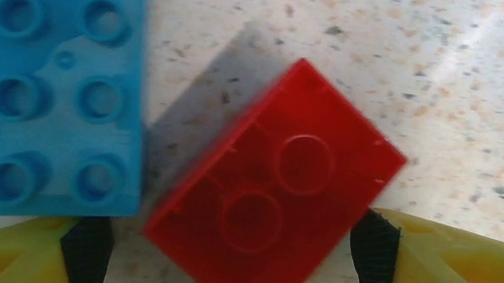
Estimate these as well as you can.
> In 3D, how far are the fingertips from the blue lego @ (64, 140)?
4.5 centimeters
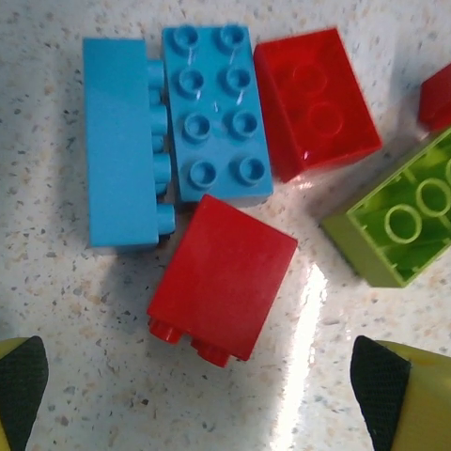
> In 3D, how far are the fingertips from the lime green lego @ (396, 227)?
8.7 centimeters
